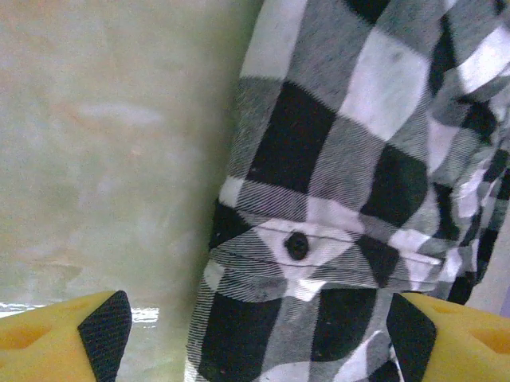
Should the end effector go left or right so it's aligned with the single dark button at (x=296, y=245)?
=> Right
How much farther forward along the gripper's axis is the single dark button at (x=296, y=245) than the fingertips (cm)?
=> 4.2cm
